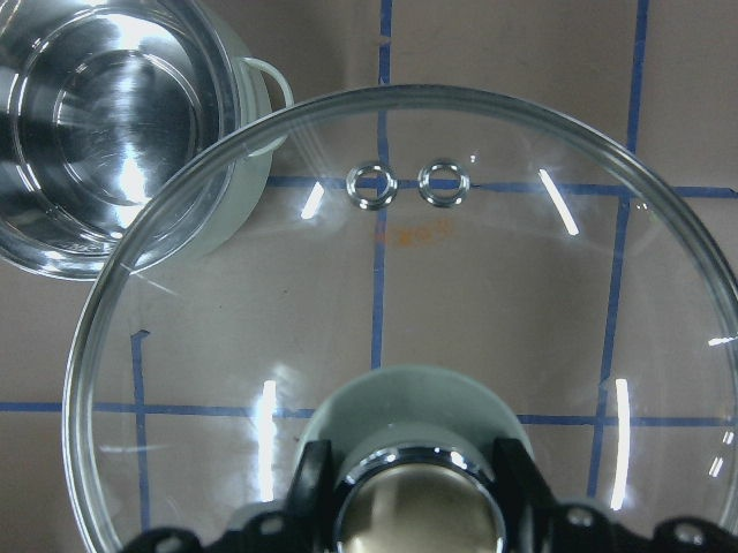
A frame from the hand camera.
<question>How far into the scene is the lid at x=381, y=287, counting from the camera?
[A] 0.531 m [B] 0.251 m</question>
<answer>A</answer>
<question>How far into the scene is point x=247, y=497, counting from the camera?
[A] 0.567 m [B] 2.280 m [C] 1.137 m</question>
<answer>A</answer>
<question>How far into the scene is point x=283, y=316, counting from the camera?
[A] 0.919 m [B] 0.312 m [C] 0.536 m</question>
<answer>C</answer>
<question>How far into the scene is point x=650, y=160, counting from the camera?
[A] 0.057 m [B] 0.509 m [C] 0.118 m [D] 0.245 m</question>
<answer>B</answer>
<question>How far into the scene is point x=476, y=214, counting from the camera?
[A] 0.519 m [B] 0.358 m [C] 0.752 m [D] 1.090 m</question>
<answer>A</answer>
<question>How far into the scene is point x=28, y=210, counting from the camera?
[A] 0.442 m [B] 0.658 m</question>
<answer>A</answer>
